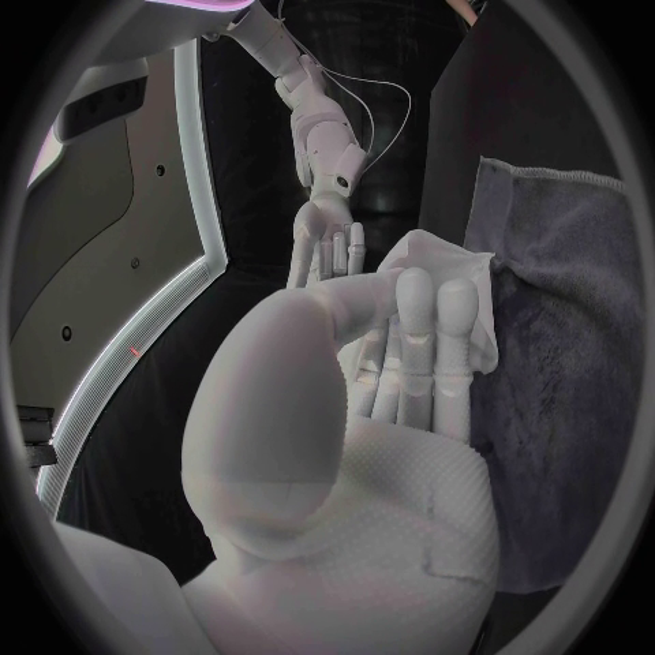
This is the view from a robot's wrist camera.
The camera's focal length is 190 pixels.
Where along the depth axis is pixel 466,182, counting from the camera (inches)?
8.0 inches.
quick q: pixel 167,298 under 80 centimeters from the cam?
Nope.
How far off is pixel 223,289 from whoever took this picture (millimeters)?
1330 millimeters.
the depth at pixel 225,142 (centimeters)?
100.2 centimeters.
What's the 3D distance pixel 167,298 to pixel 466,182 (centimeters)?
169.3 centimeters.
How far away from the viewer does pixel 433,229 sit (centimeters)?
38.4 centimeters.
